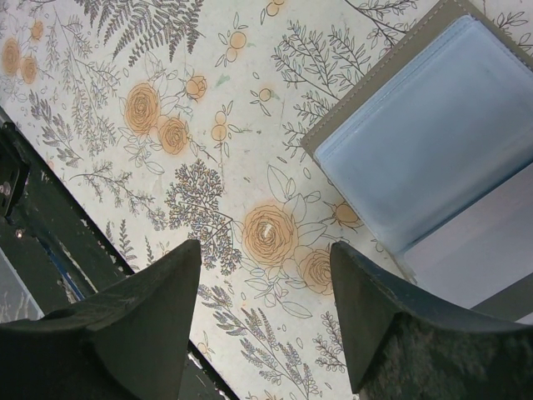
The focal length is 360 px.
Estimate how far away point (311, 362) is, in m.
0.22
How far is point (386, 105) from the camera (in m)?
0.18
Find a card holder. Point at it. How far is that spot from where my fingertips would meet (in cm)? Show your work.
Where the fingertips would meet: at (264, 248), depth: about 14.9 cm
Card holder: at (465, 117), depth: about 16.0 cm
Ahead = object depth - fingertip depth = 16.0 - 14.9 = 1.1 cm
Right of the fingertips: about 9.0 cm
Down from the fingertips: about -5.7 cm
Straight-line distance = sqrt(ahead^2 + right^2 + down^2) = sqrt(1.1^2 + 9.0^2 + (-5.7)^2) = 10.7 cm
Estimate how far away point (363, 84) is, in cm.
19.5
